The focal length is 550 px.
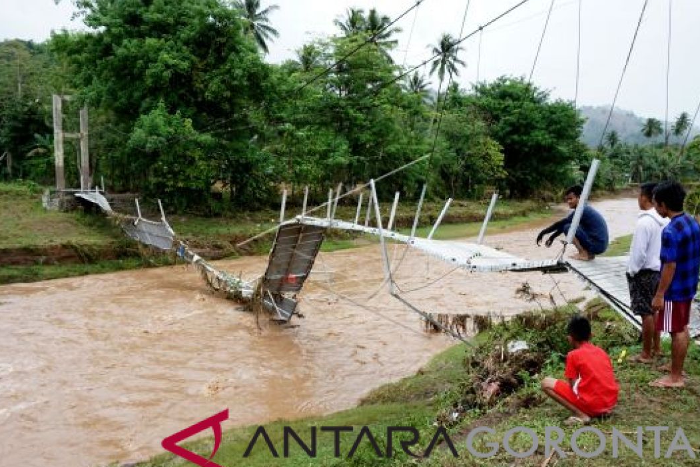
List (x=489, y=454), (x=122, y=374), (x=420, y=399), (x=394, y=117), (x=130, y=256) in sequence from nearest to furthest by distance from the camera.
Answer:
(x=489, y=454), (x=420, y=399), (x=122, y=374), (x=130, y=256), (x=394, y=117)

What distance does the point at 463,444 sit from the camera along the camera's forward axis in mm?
3723

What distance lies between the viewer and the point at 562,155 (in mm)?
32888

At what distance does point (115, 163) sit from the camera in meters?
20.6

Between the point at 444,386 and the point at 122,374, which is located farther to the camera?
the point at 122,374

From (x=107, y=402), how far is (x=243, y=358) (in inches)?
86.2

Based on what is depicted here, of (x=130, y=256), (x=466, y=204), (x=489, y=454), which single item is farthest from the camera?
(x=466, y=204)

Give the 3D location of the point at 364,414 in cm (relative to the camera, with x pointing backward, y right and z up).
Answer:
(-561, 15, -186)

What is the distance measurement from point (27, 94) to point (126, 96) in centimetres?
1278

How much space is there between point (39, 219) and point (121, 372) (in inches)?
411

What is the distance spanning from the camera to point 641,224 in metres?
4.62

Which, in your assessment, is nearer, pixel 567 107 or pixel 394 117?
pixel 394 117

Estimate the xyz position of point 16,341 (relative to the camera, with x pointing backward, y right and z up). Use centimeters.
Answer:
(-916, -570, -184)

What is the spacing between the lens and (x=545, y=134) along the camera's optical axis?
31.9 m

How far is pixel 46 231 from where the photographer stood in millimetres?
15321

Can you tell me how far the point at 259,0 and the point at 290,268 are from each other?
27201 mm

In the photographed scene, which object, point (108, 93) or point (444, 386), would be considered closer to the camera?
point (444, 386)

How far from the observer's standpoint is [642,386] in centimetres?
437

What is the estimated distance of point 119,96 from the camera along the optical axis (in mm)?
17252

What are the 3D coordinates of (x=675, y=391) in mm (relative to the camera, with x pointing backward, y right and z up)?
(-4262, 2490, -1212)

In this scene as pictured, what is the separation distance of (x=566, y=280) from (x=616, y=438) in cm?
1120

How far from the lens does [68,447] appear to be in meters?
5.82

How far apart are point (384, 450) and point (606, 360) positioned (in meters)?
1.71
